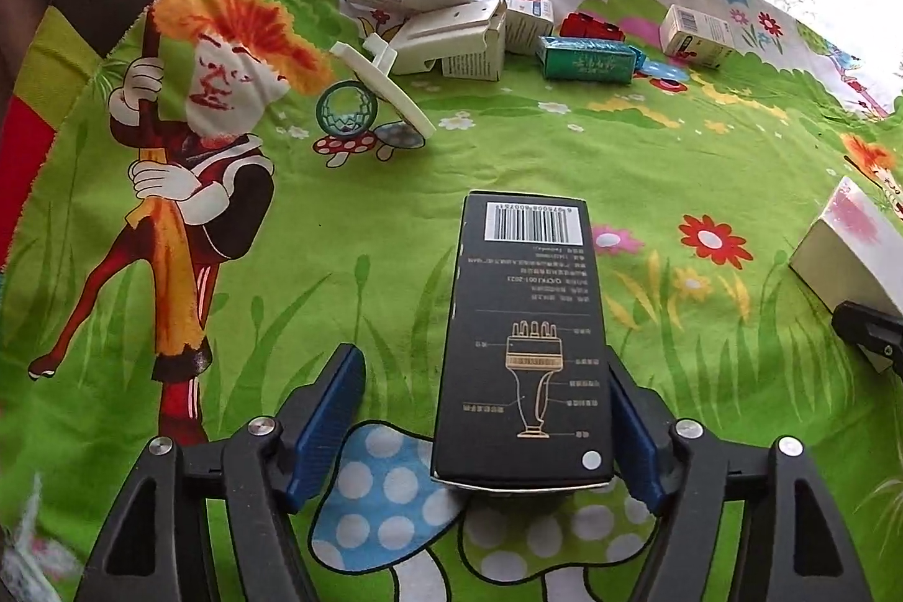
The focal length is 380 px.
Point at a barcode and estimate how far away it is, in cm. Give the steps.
Pixel: (509, 221)
Edge pixels: (485, 221), (580, 226)
Span in pixels = √((580 - 485)² + (226 - 221)²) = 95 px
Real span ≈ 2.9 cm
Depth = focal length · real span / span in pixels = 380 · 2.9 / 95 = 11.6 cm
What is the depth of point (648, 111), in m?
0.23
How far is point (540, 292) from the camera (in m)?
0.10
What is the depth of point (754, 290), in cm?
13.9
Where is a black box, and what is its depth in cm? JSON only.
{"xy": [523, 420], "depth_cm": 8.0}
